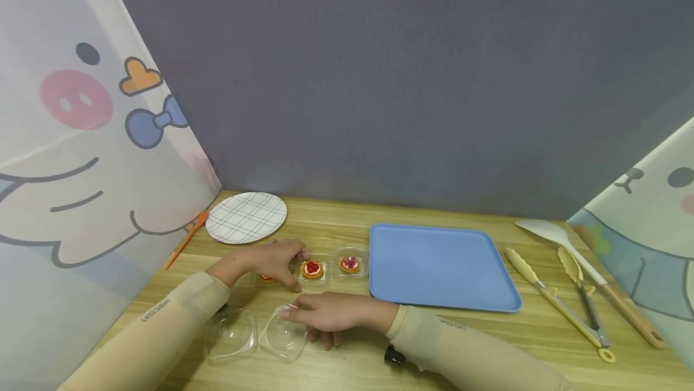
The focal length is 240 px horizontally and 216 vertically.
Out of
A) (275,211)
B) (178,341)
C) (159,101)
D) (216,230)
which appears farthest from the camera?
(275,211)

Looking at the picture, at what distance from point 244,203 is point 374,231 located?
14.63 inches

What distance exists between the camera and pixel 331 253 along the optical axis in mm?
555

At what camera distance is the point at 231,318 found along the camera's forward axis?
0.438 m

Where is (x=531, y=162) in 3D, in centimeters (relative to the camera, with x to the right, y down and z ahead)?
(39.1, -7.7, 52.5)

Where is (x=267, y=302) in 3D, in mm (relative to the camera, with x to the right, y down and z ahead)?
(-159, 231, 475)

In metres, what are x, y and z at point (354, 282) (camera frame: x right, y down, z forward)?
(0.012, 0.203, 0.516)

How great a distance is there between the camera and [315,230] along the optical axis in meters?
0.612

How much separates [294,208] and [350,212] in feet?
0.504

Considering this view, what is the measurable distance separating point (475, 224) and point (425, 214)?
0.135 m

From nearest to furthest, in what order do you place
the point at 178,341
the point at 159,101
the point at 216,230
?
the point at 178,341, the point at 159,101, the point at 216,230

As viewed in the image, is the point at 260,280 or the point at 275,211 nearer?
the point at 260,280

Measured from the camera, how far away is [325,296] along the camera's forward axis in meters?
0.411

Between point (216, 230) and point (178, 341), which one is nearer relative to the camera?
point (178, 341)

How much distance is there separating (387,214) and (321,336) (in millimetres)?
353

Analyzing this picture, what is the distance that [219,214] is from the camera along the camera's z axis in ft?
2.121

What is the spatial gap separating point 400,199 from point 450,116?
265mm

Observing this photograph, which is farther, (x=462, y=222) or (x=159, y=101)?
(x=462, y=222)

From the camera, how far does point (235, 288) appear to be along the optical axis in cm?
49.4

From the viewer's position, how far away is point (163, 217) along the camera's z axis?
0.544 metres

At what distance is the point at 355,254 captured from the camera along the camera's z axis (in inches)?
21.79

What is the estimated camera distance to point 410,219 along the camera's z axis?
652 millimetres

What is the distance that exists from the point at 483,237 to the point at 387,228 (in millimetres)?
238
